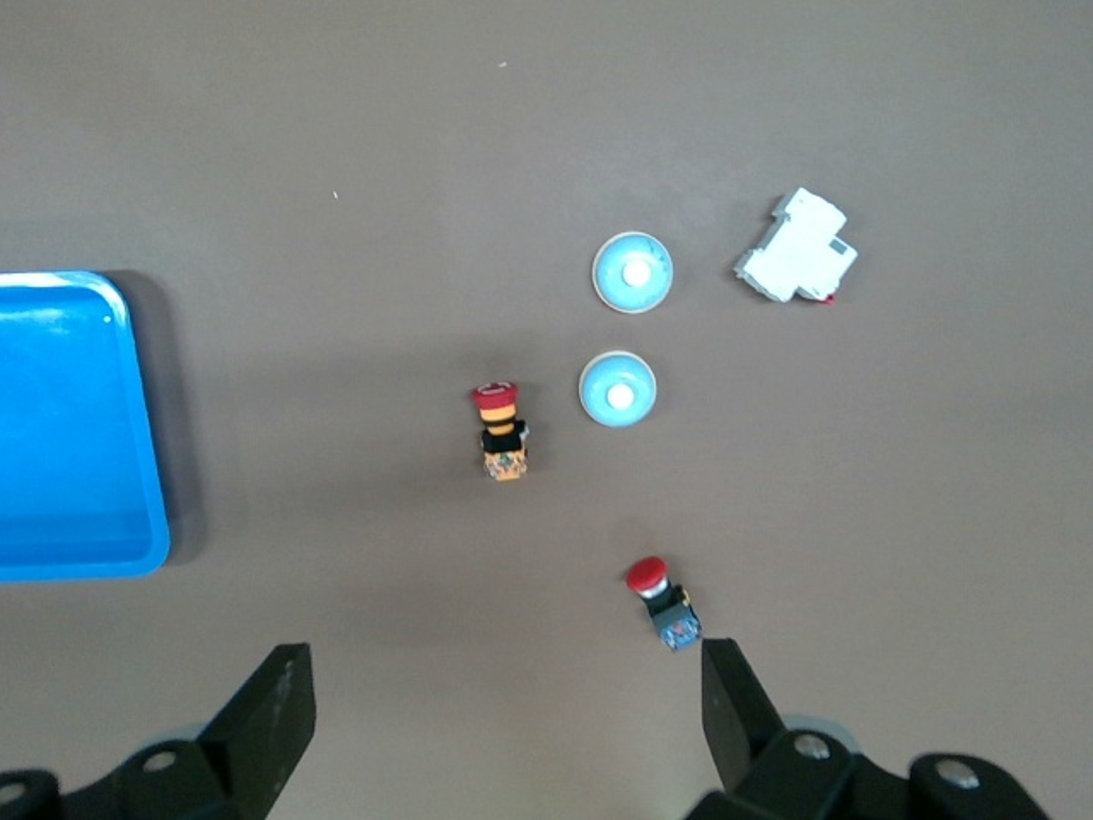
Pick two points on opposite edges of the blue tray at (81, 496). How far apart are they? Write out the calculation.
Actual size ≈ 26.2 cm
Edge pixels: (84, 272), (84, 576)
Apparent size = 576 - 272 = 304 px
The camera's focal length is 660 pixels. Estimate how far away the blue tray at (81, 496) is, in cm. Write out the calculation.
Distance = focal length * actual size / apparent size = 660 * 26.2 / 304 = 56.9 cm
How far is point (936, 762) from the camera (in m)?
0.10
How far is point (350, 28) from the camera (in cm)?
50.6
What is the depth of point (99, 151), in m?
0.53
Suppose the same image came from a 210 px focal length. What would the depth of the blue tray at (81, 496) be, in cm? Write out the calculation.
Distance = focal length * actual size / apparent size = 210 * 26.2 / 304 = 18.1 cm
